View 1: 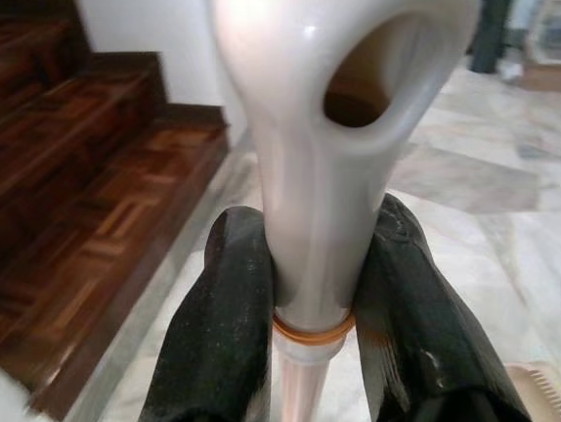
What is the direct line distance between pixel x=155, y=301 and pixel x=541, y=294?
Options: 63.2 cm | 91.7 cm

91.7 cm

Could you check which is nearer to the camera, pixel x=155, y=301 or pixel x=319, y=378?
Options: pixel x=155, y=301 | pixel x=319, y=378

pixel x=319, y=378

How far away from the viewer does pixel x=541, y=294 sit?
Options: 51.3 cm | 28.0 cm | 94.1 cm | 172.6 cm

94.1 cm

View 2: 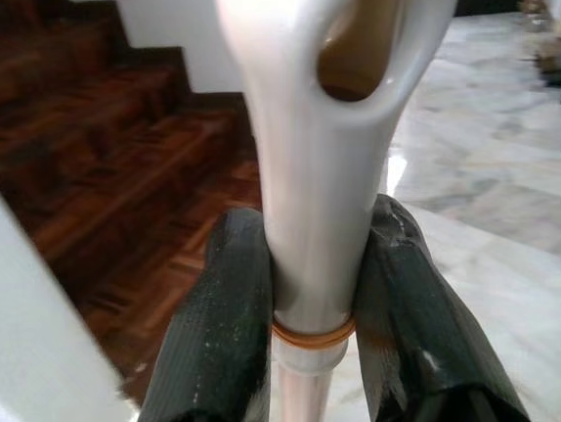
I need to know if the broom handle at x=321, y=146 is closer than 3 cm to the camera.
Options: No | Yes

No

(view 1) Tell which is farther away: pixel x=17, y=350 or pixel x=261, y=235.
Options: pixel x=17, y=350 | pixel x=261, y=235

pixel x=17, y=350

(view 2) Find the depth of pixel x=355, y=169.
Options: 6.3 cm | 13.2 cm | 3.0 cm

6.3 cm

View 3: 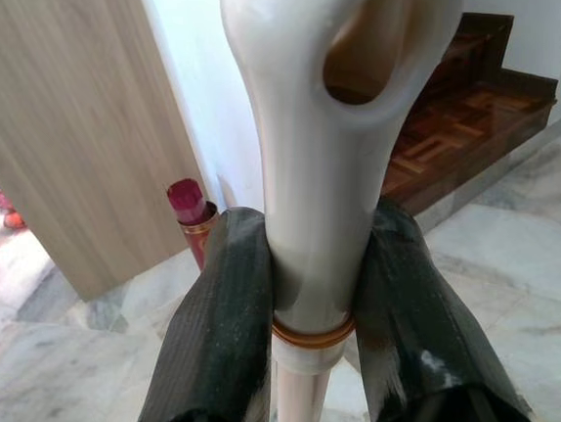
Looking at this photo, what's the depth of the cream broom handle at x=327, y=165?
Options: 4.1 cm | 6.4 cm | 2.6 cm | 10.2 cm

6.4 cm

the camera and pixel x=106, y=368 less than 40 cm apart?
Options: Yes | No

No

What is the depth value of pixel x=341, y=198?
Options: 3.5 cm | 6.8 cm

6.8 cm

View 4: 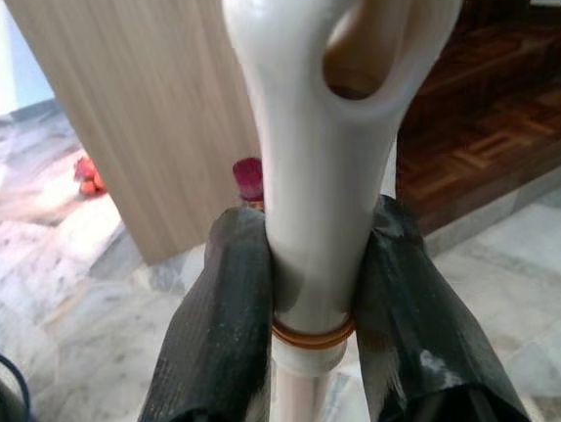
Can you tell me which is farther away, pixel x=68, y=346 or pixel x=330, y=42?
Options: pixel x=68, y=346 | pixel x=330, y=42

pixel x=68, y=346

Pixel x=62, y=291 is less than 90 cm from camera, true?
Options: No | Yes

No

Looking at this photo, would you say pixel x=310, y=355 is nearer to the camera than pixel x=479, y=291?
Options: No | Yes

Yes

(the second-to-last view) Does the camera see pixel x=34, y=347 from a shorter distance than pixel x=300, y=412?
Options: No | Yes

No

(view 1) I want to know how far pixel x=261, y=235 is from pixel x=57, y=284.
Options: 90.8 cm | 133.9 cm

90.8 cm

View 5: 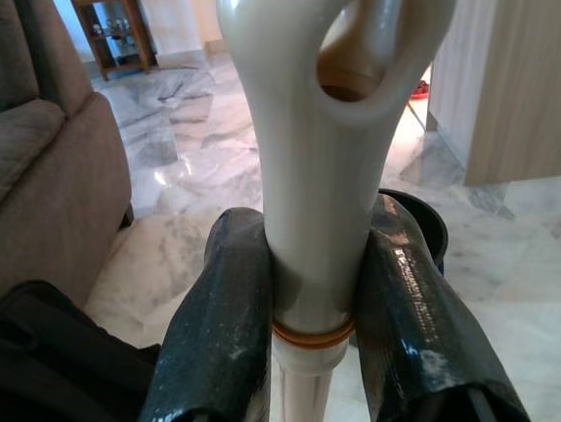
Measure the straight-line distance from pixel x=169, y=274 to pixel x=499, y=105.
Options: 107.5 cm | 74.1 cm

107.5 cm

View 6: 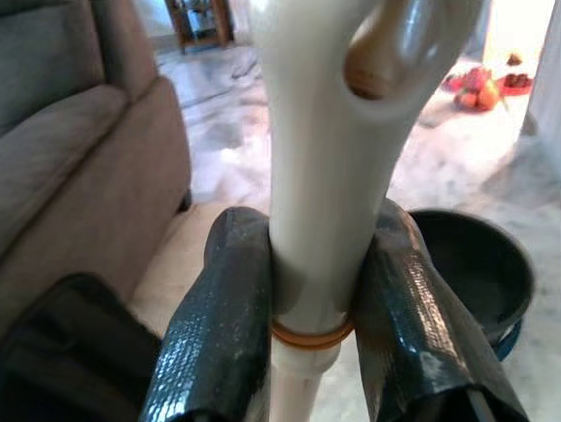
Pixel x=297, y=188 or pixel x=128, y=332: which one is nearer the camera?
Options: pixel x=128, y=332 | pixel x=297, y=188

pixel x=297, y=188

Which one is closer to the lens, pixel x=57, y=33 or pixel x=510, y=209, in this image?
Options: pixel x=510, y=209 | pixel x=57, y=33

pixel x=57, y=33

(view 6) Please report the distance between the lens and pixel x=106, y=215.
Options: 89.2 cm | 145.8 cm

89.2 cm

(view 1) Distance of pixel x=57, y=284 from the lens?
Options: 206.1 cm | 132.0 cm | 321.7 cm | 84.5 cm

84.5 cm

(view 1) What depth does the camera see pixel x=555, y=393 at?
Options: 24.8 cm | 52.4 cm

52.4 cm

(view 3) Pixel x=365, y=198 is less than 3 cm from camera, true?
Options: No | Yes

No

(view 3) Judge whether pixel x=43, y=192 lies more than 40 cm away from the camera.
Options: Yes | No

Yes

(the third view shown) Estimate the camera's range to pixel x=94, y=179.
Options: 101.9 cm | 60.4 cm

101.9 cm

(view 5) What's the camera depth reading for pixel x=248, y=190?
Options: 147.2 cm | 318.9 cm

147.2 cm

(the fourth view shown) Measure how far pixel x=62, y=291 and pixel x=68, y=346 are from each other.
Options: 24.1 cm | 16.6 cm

24.1 cm

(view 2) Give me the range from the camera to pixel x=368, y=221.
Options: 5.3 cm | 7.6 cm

7.6 cm

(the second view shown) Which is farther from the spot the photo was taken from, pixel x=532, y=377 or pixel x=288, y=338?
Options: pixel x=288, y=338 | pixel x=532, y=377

pixel x=532, y=377

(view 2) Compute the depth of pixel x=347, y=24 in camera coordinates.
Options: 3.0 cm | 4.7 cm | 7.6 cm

7.6 cm

